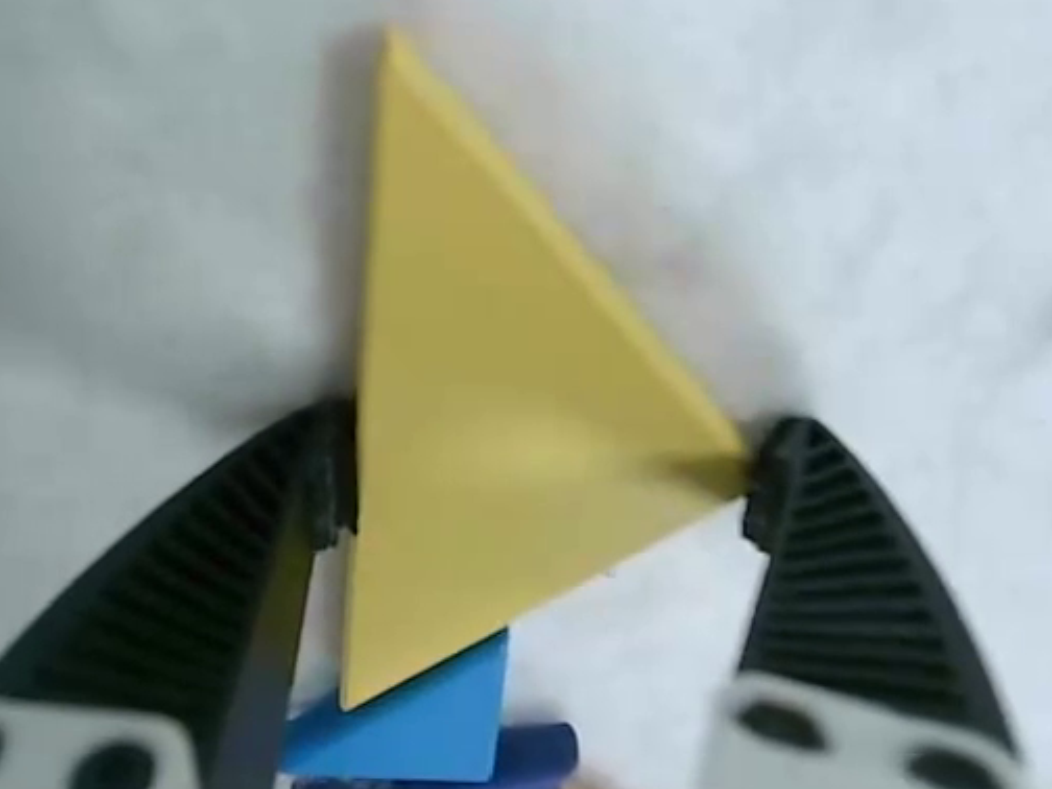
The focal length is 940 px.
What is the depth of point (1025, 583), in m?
0.137
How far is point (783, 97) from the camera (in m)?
0.100
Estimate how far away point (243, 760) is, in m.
0.085
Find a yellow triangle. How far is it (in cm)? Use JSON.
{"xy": [489, 424], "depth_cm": 11.8}
